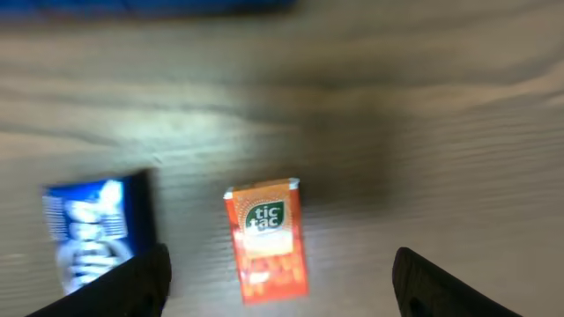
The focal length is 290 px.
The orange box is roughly 40 millimeters across.
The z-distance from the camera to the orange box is 160 millimeters.
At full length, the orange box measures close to 69 millimeters.
